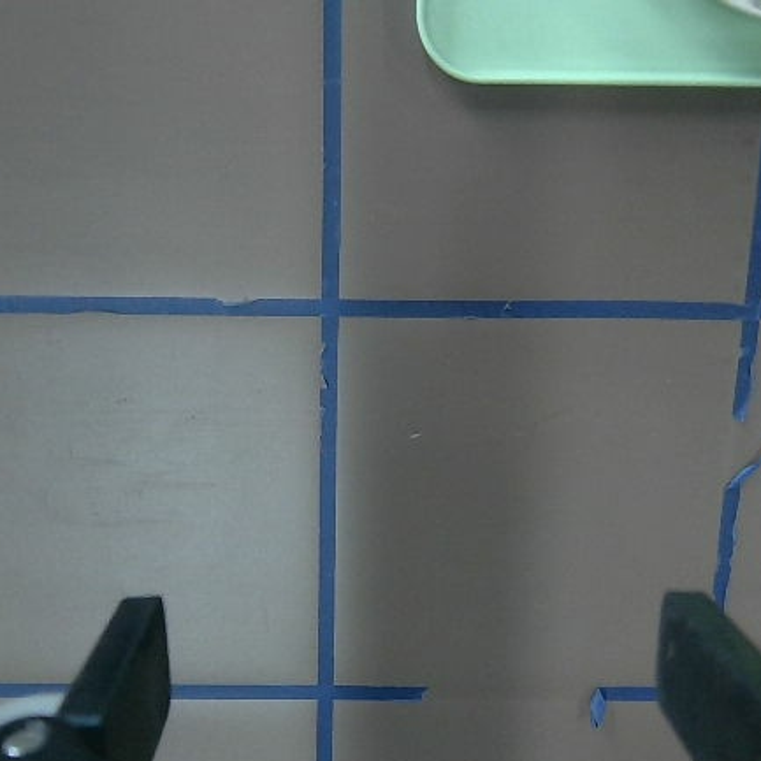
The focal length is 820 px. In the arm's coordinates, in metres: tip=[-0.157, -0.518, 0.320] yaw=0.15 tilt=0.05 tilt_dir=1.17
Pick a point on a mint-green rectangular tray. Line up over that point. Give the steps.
Mint-green rectangular tray: at (510, 43)
Spot straight below the gripper: (371, 396)
Error right in the image: about 0.074 m
Error up in the image: about 0.186 m
Image right, in the arm's axes = (cos(yaw), sin(yaw)) = (cos(0.15), sin(0.15)) = (0.989, 0.149)
Image up, in the arm's axes = (-sin(yaw), cos(yaw)) = (-0.149, 0.989)
Move = error right * image right + error up * image up = 0.074 * (0.989, 0.149) + 0.186 * (-0.149, 0.989) = (0.045, 0.195) m
Goal = tip + move = (-0.157, -0.518) + (0.045, 0.195) = (-0.112, -0.323) m
Length of the move = sqrt(0.045^2 + 0.195^2) = 0.200 m
Lined up before the move (within 0.02 m)? 0.200 >= 0.02, so no
